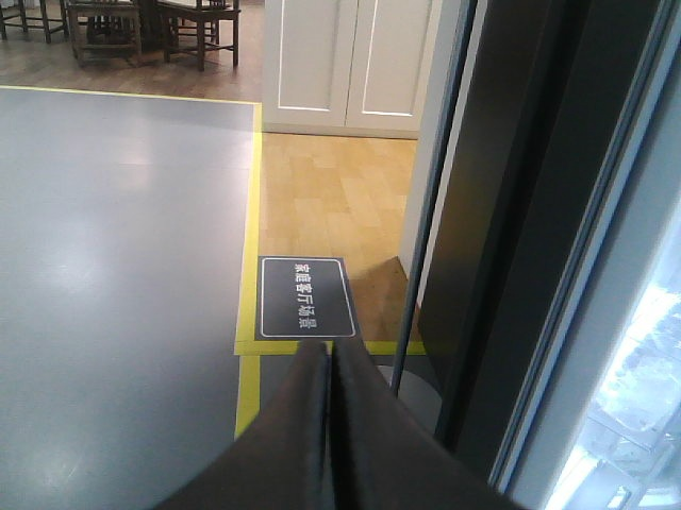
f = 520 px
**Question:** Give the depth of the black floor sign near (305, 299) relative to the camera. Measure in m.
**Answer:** 1.71 metres

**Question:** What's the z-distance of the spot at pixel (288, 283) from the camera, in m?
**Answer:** 1.78 metres

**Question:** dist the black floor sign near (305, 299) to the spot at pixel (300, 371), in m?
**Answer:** 1.63 metres

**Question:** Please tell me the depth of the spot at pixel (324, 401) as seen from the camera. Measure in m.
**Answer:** 0.10 metres

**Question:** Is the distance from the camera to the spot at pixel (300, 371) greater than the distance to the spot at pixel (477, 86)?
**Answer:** nope

